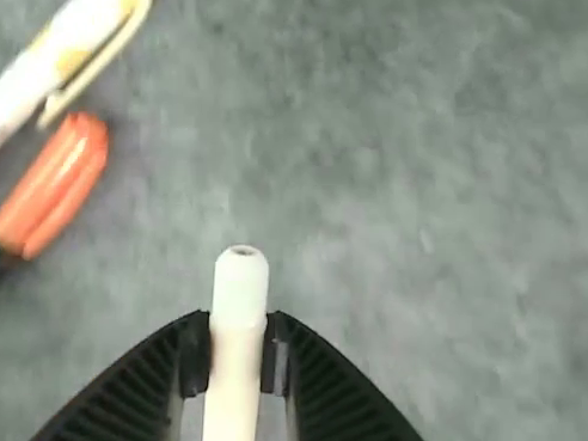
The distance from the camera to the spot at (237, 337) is 12.7 centimetres.
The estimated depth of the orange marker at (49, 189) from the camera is 14.6 centimetres.
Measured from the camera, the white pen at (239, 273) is 12.5 centimetres away.
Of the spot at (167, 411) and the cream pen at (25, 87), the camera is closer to the spot at (167, 411).
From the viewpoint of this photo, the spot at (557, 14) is 13.9 centimetres away.
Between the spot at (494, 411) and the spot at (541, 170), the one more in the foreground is the spot at (541, 170).
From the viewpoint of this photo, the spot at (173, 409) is 10.0 centimetres away.
